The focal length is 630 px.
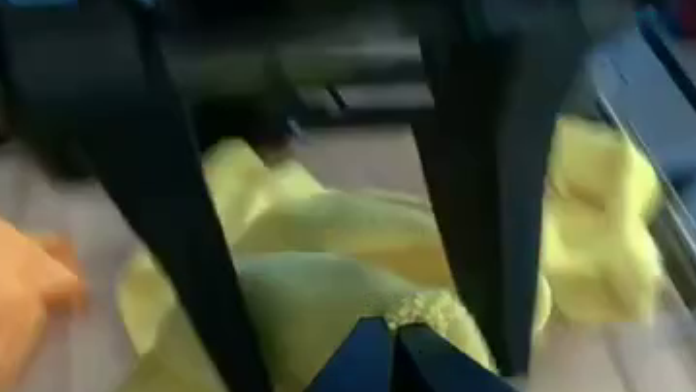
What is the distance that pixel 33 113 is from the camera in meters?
0.106

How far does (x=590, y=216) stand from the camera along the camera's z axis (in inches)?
18.81

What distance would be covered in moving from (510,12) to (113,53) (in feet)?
0.260

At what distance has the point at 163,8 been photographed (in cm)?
12.6

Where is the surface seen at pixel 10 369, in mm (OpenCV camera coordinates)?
(-222, 114, 400)

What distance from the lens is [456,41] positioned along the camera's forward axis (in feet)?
0.479

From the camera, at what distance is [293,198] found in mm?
481

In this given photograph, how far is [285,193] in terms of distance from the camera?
19.53 inches

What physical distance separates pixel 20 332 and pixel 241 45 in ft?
1.157

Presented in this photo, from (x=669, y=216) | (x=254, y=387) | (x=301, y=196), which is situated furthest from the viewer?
(x=669, y=216)

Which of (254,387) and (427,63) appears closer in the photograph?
(254,387)

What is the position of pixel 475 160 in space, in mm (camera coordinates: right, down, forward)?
(28, -8, 142)

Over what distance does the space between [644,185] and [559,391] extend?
166mm

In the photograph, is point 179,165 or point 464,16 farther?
point 464,16

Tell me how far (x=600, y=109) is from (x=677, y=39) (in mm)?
2031

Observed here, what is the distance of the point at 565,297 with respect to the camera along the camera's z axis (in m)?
0.481

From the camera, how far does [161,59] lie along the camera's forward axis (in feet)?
0.413

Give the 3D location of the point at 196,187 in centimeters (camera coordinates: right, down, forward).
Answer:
(-2.8, -0.2, 11.6)

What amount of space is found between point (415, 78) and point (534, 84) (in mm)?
32

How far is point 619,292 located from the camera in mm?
456

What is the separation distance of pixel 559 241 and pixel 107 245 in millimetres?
344

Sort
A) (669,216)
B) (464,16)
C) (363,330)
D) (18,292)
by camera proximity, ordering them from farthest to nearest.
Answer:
(669,216) → (18,292) → (464,16) → (363,330)
